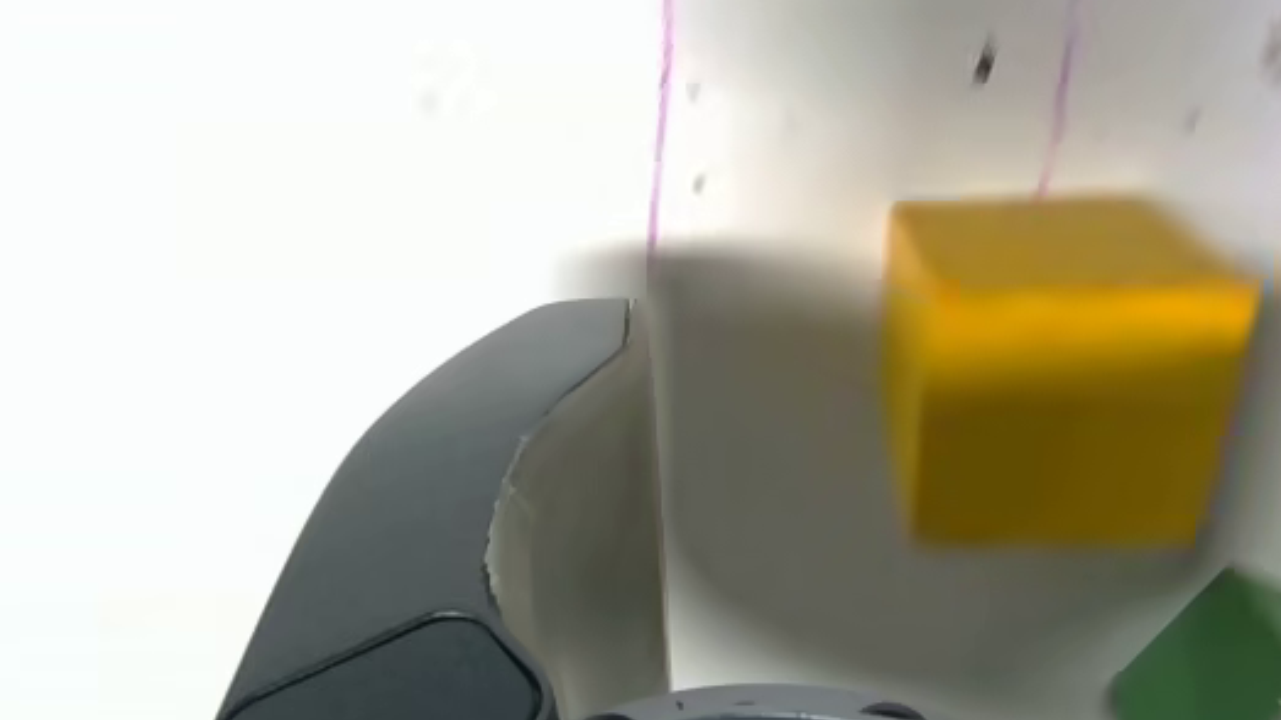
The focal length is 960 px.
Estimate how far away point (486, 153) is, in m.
0.16
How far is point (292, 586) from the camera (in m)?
0.08
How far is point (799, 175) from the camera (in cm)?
15.6
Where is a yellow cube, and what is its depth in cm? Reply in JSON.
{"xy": [1064, 353], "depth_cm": 12.5}
